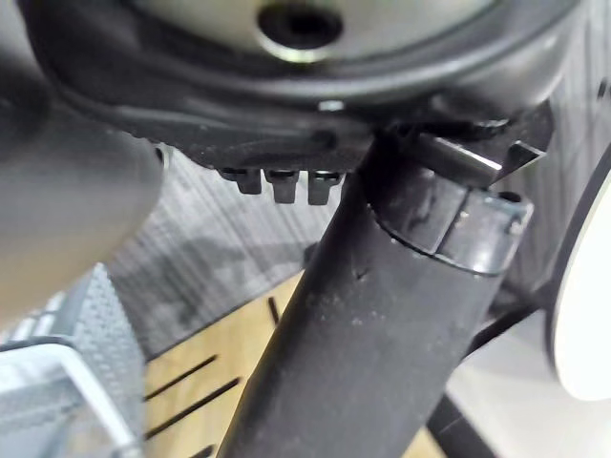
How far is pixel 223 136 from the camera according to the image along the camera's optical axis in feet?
0.18

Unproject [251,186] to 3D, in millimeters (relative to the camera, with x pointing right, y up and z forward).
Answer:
(-27, 24, 116)

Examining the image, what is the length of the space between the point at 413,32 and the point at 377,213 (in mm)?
27

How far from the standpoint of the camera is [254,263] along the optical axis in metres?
0.73

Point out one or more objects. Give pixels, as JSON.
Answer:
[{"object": "basket", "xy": [58, 373]}]

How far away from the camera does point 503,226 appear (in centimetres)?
5.0

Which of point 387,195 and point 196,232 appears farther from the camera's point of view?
point 196,232

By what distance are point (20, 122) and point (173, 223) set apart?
590mm

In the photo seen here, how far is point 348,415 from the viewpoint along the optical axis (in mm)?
54

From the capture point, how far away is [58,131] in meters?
0.11

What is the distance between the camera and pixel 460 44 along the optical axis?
1.48 inches

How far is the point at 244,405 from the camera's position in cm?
6.4

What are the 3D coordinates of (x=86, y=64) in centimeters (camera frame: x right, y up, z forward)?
(-3.5, 2.7, 4.2)

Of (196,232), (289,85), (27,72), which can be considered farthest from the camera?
(196,232)

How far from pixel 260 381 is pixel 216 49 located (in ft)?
0.20

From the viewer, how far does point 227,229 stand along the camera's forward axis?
68.1cm

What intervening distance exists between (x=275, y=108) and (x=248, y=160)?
2.8 centimetres

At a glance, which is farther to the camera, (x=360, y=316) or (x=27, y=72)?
(x=27, y=72)
